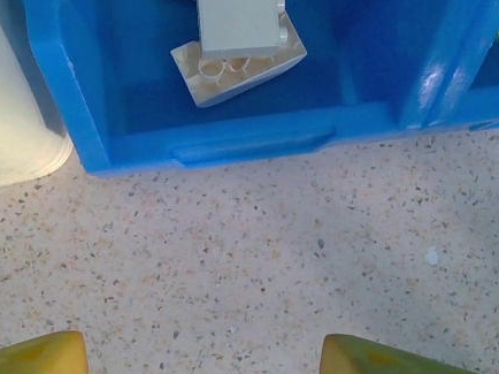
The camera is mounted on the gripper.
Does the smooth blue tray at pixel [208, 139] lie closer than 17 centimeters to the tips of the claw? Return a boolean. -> true
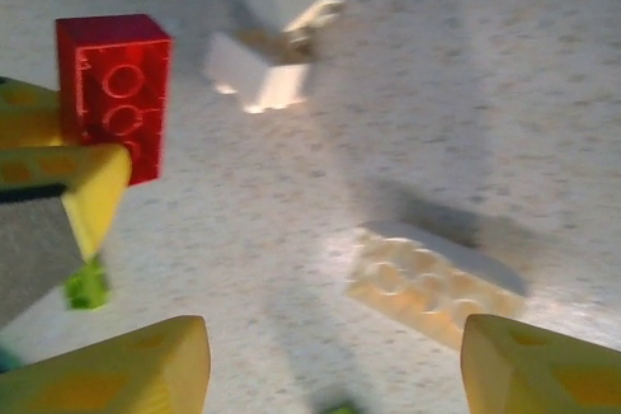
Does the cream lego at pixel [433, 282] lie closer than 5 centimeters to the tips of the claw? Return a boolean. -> false
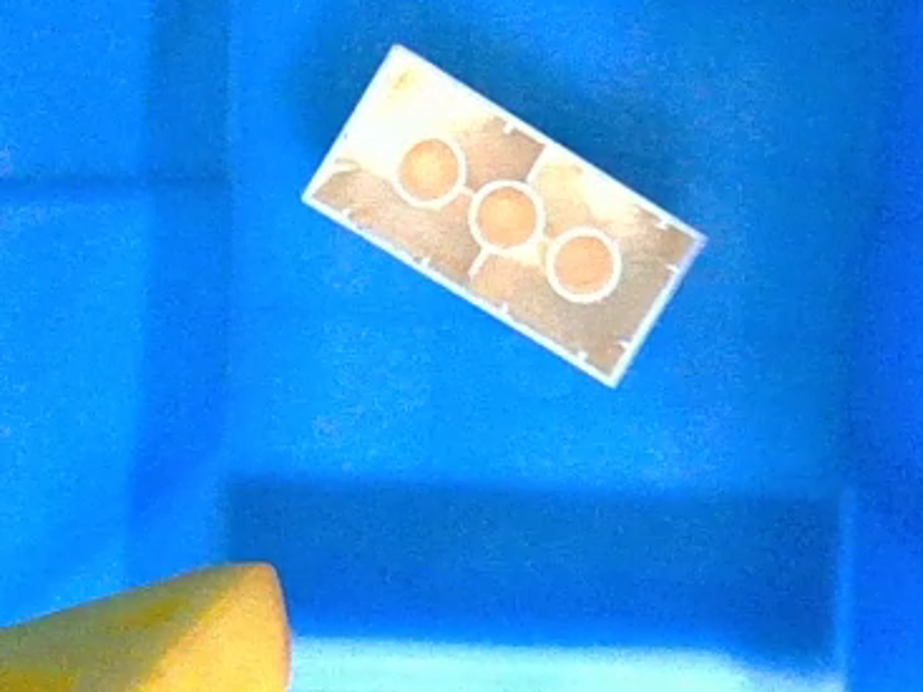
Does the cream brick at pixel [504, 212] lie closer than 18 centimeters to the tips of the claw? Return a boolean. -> true
